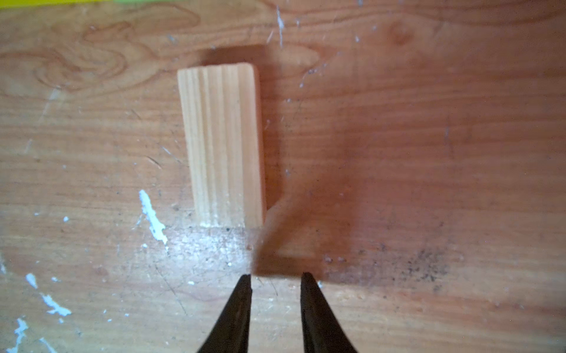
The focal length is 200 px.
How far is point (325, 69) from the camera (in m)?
0.083
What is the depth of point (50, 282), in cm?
11.8
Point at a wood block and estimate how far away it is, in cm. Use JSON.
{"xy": [219, 91], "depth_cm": 7.7}
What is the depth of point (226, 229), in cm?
10.1
